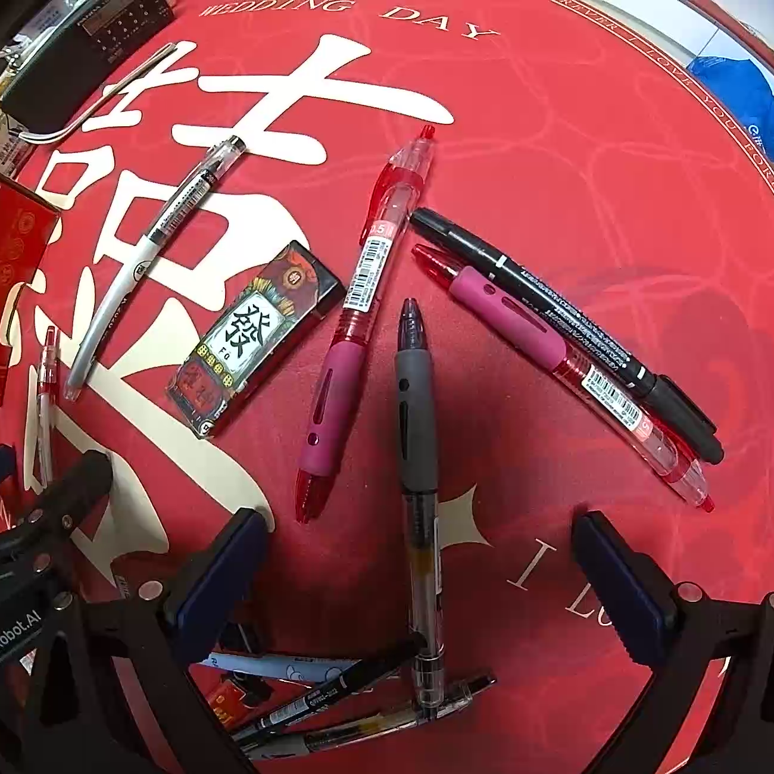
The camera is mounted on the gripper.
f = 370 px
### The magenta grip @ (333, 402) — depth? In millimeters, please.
188 mm

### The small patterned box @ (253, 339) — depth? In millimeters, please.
187 mm

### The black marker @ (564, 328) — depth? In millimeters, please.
194 mm

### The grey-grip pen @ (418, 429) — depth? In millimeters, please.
184 mm

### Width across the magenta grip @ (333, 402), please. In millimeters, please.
22 mm

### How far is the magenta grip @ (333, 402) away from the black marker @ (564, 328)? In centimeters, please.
13.4 cm

